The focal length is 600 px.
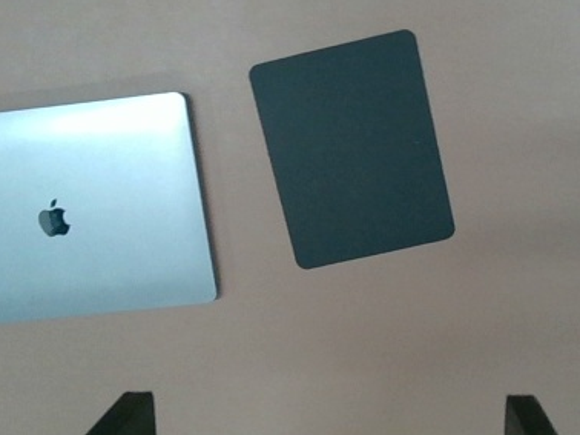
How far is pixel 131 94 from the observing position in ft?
1.966

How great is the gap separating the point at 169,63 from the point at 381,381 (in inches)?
15.27

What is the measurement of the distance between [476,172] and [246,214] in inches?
9.18

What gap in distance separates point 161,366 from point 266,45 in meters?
0.351

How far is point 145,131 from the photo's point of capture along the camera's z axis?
1.953ft

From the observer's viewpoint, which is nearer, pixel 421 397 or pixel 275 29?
pixel 275 29

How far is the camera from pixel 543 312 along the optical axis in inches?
23.22

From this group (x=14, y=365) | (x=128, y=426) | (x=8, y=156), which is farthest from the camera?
(x=14, y=365)

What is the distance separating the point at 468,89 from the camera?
0.554m

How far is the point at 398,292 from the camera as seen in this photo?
60.5 cm

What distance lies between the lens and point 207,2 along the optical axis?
57.1 cm

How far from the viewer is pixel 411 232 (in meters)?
0.590

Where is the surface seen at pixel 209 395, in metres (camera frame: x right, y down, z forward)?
(-0.084, 0.190, 0.656)

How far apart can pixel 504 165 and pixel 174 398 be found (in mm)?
425

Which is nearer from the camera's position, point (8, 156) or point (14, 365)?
point (8, 156)

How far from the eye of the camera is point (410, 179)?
57.8cm

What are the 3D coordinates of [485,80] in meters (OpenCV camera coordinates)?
(0.188, -0.132, 0.550)

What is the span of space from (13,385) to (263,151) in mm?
374

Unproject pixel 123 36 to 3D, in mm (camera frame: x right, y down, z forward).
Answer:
(-157, -174, 588)

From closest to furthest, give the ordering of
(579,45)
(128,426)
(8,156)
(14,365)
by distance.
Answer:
1. (128,426)
2. (579,45)
3. (8,156)
4. (14,365)

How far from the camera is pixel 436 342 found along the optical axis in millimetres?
611

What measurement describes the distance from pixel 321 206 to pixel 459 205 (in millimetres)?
138

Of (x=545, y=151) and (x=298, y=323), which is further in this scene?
(x=298, y=323)
